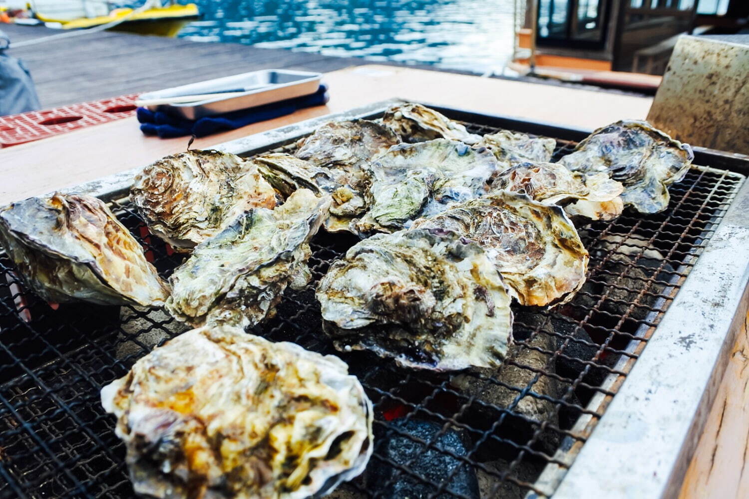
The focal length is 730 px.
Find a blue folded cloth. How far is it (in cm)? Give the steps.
Pixel: (224, 120)
Edges: (141, 130), (326, 102)
Apparent size = √((326 - 141)² + (130 - 102)²) = 187 px
Actual size ≈ 18.7 cm
Depth = focal length × actual size / apparent size = 730 × 18.7 / 187 = 73.0 cm
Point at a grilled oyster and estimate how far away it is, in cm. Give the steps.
Pixel: (419, 301)
Edges: (320, 284), (512, 317)
Apparent size = √((512 - 320)² + (317 - 284)²) = 195 px
Actual size ≈ 11.0 cm
Depth = focal length × actual size / apparent size = 730 × 11.0 / 195 = 41.2 cm
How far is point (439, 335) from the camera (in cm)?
40.8
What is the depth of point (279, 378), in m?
0.360
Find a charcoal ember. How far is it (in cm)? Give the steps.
Pixel: (517, 374)
Edges: (475, 405), (553, 340)
Apparent size = √((553 - 475)² + (405 - 340)²) = 102 px
Actual size ≈ 6.3 cm
Depth = focal length × actual size / apparent size = 730 × 6.3 / 102 = 45.1 cm
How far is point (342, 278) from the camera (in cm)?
43.4
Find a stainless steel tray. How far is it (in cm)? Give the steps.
Pixel: (248, 100)
Edges: (149, 106), (321, 77)
Apparent size = √((321 - 149)² + (106 - 77)²) = 174 px
Actual size ≈ 18.0 cm
Depth = focal length × actual size / apparent size = 730 × 18.0 / 174 = 75.5 cm
